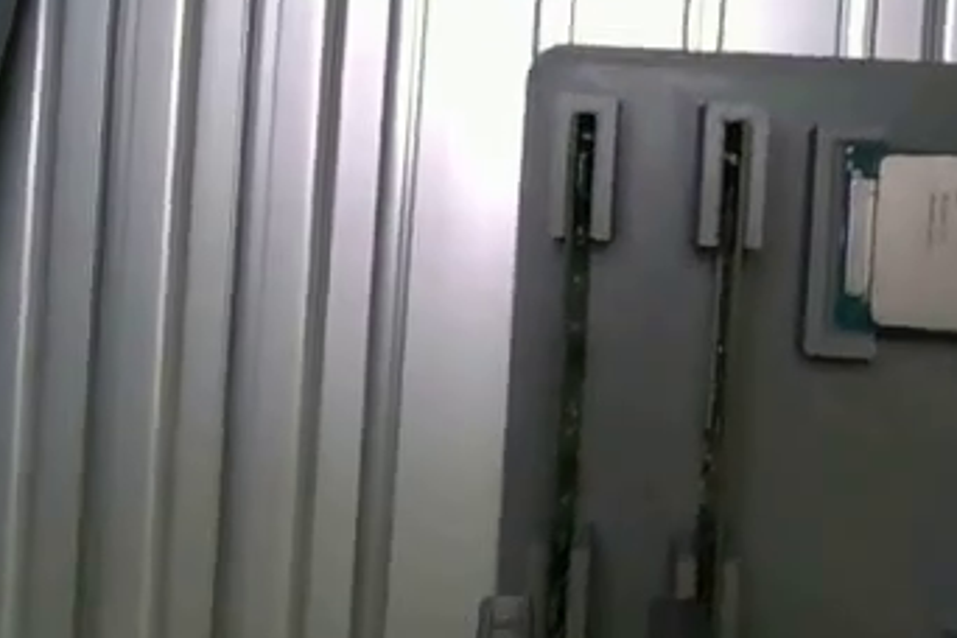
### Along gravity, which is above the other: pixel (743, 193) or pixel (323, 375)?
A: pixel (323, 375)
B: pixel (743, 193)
B

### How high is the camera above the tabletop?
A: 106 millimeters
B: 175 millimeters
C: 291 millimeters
C

